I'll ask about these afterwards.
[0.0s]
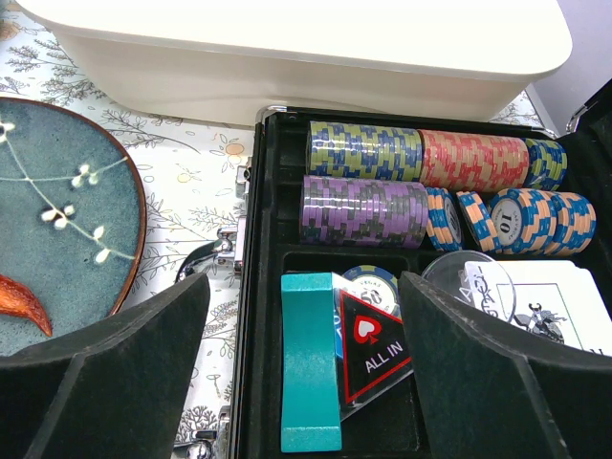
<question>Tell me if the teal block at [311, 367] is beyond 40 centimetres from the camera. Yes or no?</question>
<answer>no</answer>
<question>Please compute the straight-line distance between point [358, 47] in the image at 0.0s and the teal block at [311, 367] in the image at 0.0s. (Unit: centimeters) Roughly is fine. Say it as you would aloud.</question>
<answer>seventeen centimetres</answer>
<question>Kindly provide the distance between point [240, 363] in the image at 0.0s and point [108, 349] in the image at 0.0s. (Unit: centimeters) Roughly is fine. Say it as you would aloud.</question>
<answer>eight centimetres</answer>
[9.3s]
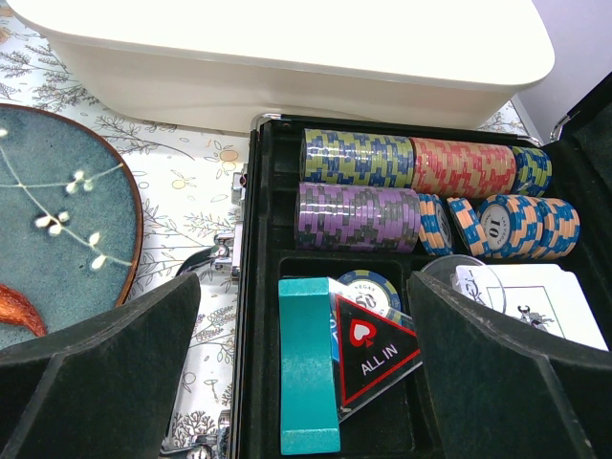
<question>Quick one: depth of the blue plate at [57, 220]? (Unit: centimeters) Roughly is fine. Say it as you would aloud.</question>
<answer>twenty-one centimetres</answer>
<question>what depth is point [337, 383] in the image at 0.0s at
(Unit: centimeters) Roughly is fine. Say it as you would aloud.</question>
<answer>seventeen centimetres</answer>
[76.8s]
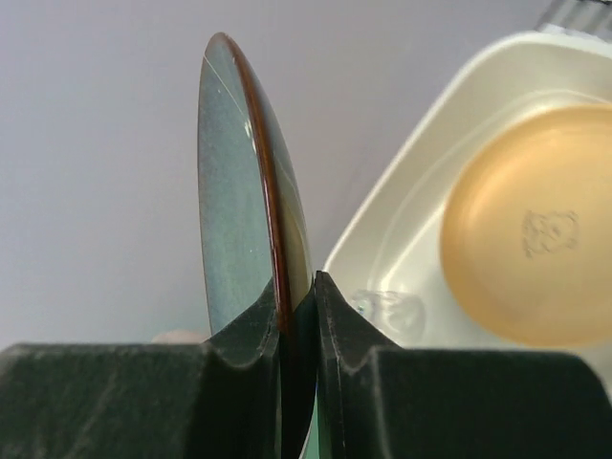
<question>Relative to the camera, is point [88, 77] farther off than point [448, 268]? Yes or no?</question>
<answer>no</answer>
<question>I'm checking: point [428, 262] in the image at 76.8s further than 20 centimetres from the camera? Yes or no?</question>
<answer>yes</answer>
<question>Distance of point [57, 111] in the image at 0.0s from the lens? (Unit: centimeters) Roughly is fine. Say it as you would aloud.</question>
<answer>twenty-three centimetres</answer>
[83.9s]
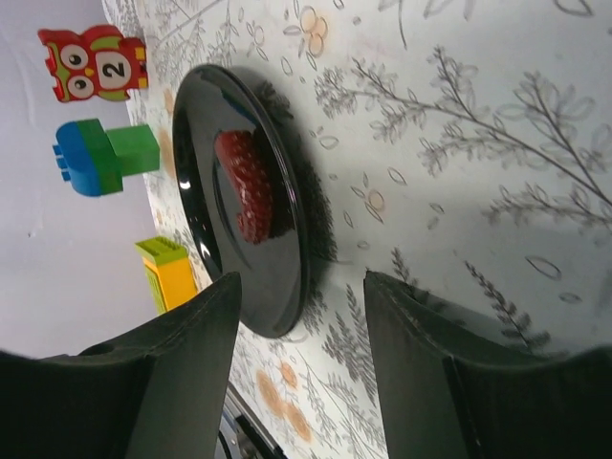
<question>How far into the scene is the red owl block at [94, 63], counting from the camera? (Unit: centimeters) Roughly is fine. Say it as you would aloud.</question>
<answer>twenty-eight centimetres</answer>
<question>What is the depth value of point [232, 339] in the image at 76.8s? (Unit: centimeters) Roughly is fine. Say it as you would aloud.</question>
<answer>eight centimetres</answer>
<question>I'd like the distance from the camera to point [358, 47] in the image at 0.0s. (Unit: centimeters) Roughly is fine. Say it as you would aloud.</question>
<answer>twenty-one centimetres</answer>
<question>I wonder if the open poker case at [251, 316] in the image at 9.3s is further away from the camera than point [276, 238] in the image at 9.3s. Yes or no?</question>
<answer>no</answer>
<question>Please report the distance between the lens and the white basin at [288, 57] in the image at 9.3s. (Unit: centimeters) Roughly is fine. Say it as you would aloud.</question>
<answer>twenty-one centimetres</answer>
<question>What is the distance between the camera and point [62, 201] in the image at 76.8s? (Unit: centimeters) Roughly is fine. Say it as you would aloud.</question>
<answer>thirty-eight centimetres</answer>
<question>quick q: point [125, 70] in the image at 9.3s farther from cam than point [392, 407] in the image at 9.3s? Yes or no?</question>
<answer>yes</answer>
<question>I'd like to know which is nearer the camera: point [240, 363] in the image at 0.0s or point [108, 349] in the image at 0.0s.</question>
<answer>point [108, 349] in the image at 0.0s</answer>
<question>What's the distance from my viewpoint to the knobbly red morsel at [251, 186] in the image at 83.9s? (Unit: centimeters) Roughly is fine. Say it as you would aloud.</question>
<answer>eighteen centimetres</answer>
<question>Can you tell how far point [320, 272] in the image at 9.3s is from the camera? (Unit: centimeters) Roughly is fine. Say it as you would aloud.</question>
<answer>twenty-one centimetres</answer>
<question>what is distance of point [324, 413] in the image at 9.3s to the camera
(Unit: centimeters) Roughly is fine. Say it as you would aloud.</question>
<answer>sixteen centimetres</answer>
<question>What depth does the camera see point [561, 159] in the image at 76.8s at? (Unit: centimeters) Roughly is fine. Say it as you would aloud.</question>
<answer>thirty-two centimetres</answer>
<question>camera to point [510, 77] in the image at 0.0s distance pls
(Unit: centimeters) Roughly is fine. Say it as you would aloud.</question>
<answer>twenty-two centimetres</answer>
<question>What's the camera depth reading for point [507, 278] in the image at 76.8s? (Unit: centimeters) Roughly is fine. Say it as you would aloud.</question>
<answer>thirty-five centimetres</answer>
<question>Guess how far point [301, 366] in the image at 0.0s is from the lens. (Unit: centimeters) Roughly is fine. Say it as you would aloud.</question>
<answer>seventeen centimetres</answer>
